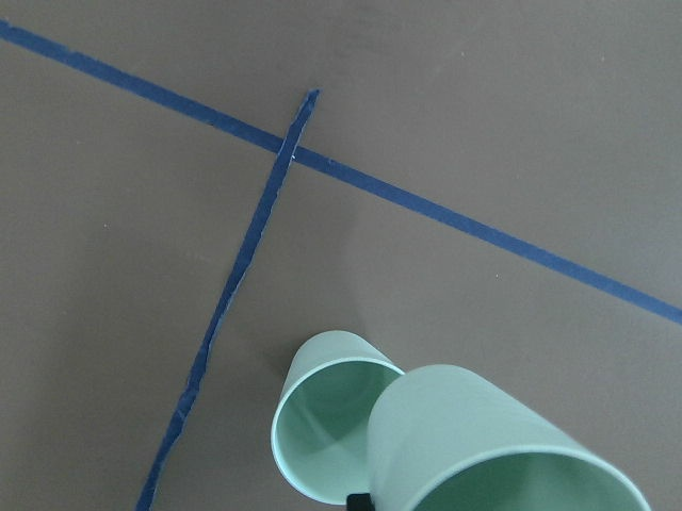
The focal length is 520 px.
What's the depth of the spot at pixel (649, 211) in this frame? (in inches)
13.6 inches.
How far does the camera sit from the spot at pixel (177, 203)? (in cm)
30.7 centimeters.
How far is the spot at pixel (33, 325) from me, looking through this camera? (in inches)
12.0 inches.
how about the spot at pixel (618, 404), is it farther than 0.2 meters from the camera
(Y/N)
Y.
